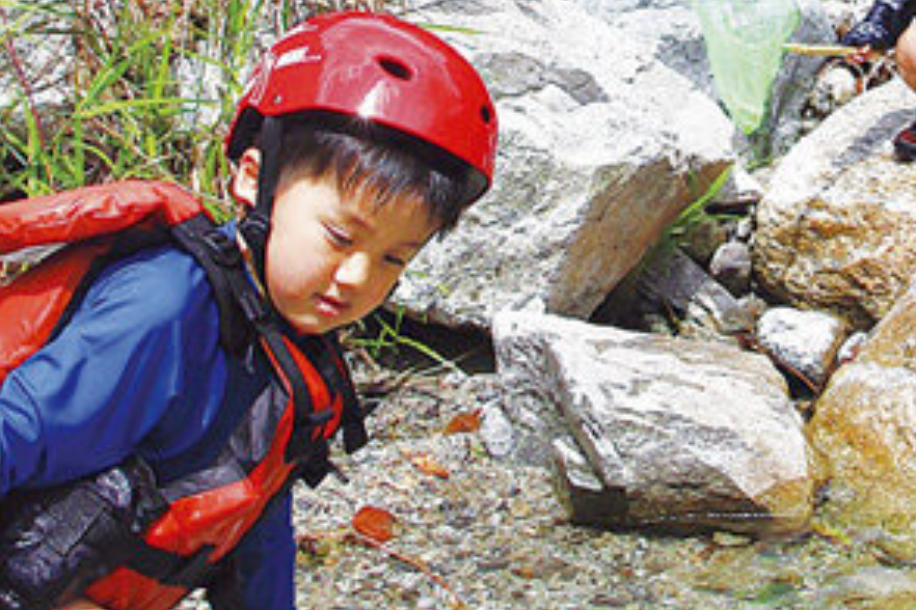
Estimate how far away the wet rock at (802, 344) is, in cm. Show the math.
Edge pixels: (756, 320), (837, 365)
Actual size ≈ 20.0 cm
Size in pixels = √((837 - 756)² + (365 - 320)²) = 93 px
Focal length ≈ 1740 px
Distance = focal length · actual size / size in pixels = 1740 · 20.0 / 93 = 374.2 cm
